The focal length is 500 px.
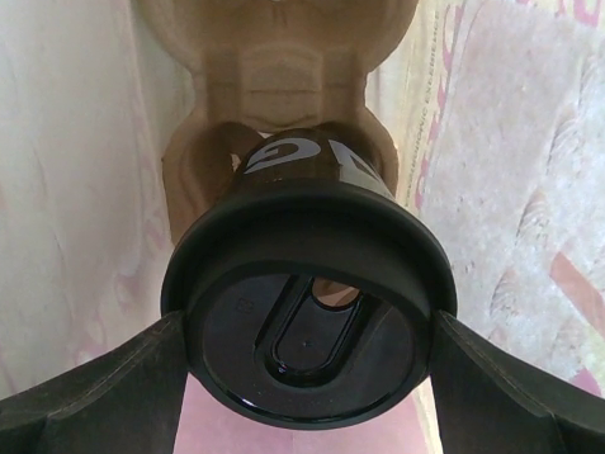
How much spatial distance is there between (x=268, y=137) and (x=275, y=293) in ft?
0.29

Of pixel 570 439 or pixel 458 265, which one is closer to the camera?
pixel 570 439

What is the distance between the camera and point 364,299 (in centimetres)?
13.1

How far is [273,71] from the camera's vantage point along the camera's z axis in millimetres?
187

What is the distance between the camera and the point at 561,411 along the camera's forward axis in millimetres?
72

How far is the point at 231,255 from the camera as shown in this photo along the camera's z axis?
128 millimetres

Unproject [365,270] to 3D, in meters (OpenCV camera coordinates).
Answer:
(0.016, 0.011, 0.123)

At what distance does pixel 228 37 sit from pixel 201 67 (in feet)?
0.05

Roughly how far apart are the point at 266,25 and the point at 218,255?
0.09 meters

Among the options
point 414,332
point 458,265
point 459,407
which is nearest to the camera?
point 459,407

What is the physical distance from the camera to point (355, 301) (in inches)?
5.18

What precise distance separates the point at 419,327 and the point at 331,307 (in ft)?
0.08

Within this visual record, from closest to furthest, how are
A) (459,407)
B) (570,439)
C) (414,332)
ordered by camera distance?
(570,439), (459,407), (414,332)

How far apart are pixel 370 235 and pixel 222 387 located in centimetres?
6.4

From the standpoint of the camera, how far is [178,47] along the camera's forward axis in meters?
0.18

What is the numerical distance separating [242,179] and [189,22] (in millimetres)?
61

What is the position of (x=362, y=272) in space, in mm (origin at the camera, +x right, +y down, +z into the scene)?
(15, 11, 122)

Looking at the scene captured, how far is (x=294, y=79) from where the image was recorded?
0.19 metres

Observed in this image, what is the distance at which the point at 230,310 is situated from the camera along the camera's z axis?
13.4 cm

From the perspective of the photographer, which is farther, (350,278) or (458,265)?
(458,265)

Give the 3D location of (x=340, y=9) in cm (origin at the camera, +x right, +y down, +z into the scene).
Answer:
(1.4, -7.9, 18.4)

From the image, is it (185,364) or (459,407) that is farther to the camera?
(185,364)

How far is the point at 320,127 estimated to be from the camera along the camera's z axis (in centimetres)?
20.4
